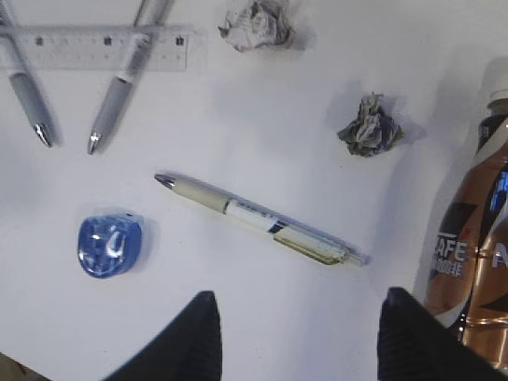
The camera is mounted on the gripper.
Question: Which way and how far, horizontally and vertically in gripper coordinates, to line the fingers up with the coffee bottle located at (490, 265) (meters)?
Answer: 0.099 meters right; 0.050 meters down

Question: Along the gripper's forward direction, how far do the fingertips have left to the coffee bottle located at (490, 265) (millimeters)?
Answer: 96 millimeters

